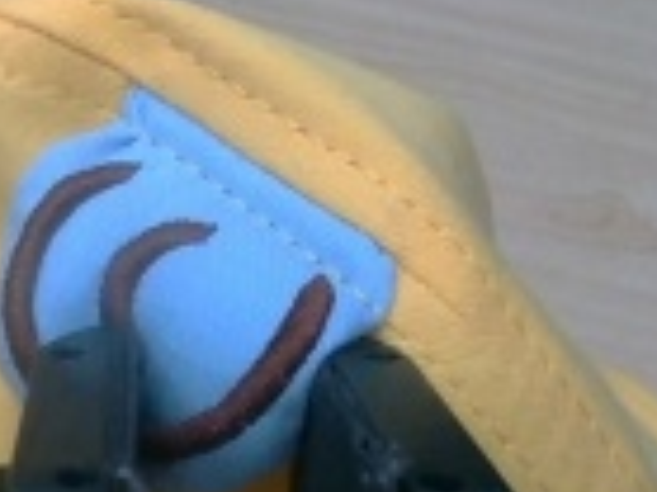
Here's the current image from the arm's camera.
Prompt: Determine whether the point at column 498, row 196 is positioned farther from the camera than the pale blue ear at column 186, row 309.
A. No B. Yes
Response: B

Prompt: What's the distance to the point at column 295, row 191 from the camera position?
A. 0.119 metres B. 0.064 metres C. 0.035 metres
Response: A

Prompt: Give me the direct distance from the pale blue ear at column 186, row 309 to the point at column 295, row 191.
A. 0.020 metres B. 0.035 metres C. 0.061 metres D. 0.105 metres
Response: A

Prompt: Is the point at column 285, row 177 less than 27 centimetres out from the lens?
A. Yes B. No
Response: A

